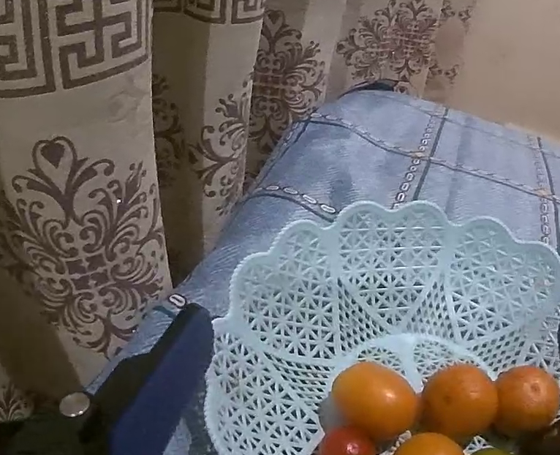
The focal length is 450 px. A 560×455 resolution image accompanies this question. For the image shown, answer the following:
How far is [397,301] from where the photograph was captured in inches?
10.33

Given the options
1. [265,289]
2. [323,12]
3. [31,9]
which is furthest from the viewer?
[323,12]

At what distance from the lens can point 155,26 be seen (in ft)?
0.89

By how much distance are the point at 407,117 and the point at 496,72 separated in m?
0.73

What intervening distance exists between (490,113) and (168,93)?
1.05 metres

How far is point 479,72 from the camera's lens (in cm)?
105.0

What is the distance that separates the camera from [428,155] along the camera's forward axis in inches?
16.44

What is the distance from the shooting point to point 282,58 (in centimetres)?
42.1

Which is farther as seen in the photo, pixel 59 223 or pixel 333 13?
pixel 333 13

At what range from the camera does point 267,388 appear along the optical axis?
20.5cm

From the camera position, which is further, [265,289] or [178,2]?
[178,2]

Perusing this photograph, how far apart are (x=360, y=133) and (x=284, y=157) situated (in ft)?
0.29

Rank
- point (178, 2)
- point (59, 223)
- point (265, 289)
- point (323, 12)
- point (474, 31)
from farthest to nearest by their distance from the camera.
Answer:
point (474, 31), point (323, 12), point (178, 2), point (265, 289), point (59, 223)

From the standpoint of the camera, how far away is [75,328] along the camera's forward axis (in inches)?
9.55

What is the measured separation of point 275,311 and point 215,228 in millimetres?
131

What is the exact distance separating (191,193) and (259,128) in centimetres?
16.3

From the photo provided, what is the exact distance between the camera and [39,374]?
0.892 feet

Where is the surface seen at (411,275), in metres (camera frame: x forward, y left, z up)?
(0.265, -0.079, -0.030)

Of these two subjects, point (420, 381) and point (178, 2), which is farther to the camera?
point (178, 2)

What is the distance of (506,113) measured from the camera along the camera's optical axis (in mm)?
1067

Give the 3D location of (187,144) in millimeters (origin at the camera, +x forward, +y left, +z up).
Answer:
(309, 66, 56)

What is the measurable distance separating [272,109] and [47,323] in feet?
1.00

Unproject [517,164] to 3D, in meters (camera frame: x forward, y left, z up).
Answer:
(0.422, -0.248, 0.065)
